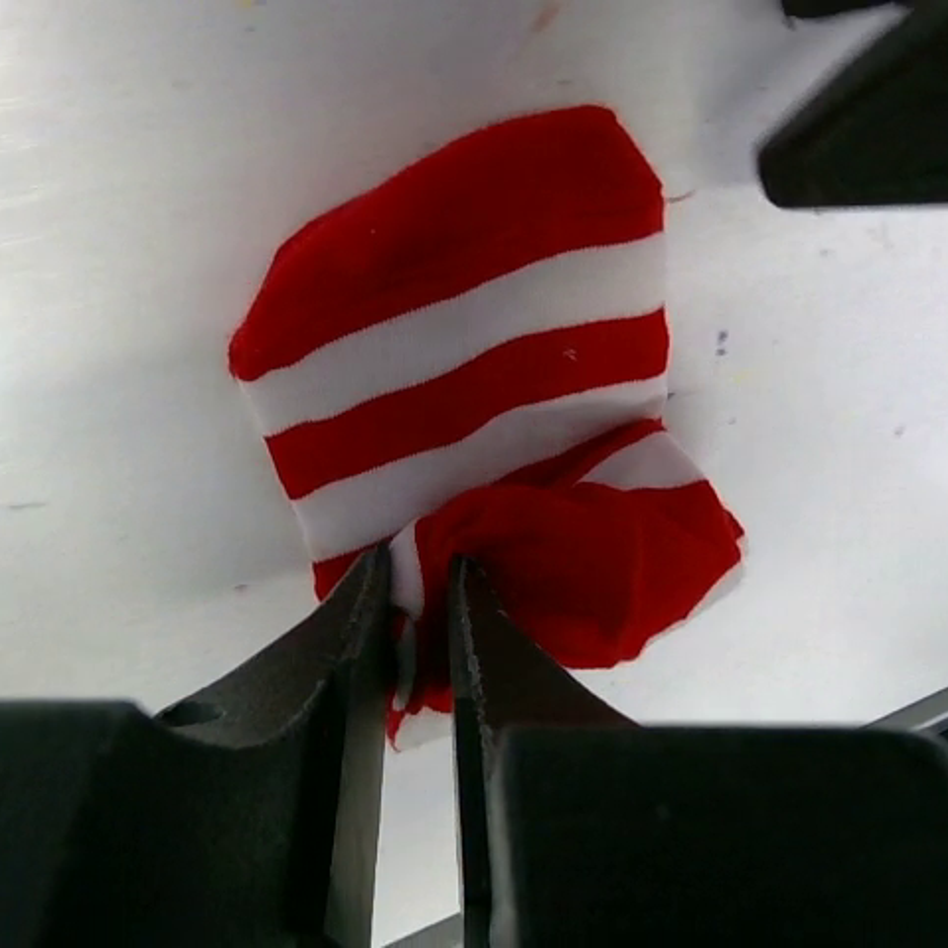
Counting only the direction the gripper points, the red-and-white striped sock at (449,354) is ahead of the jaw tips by 26 millimetres.
